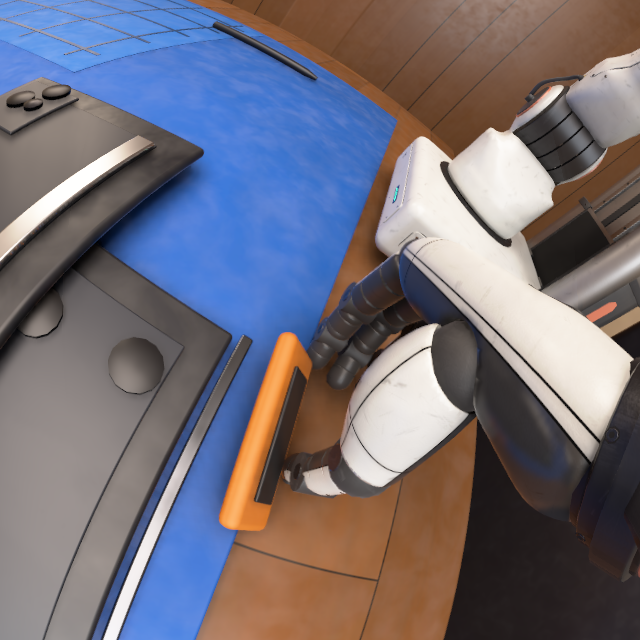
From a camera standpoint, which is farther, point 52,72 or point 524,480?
point 52,72

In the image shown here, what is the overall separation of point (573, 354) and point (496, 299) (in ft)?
0.106

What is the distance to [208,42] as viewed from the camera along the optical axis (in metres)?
0.475

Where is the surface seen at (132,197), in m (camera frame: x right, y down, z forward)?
(-0.140, -0.092, 0.206)

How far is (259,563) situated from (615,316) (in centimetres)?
57.7

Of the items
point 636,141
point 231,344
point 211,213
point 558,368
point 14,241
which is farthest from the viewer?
point 636,141

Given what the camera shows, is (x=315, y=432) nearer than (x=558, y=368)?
No

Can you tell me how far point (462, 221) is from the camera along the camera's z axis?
14.10 inches

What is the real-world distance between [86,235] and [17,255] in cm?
5.1

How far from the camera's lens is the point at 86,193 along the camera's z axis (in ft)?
0.610

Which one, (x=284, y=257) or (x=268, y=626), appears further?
(x=284, y=257)

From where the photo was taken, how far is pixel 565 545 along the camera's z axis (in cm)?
33.2

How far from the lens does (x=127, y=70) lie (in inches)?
12.36

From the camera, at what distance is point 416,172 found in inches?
14.71

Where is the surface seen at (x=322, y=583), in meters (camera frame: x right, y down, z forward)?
(0.002, 0.194, 0.187)

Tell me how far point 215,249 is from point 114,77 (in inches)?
12.88

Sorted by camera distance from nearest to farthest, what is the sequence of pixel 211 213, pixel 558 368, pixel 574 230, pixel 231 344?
pixel 558 368 → pixel 231 344 → pixel 211 213 → pixel 574 230

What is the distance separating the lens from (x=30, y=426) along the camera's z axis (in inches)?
4.88

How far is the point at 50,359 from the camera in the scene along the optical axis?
0.479ft

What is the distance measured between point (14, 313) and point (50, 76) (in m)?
0.375

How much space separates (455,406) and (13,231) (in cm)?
25.7

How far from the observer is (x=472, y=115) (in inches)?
44.37

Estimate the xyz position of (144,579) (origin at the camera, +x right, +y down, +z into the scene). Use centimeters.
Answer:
(-10.2, 15.1, 12.9)
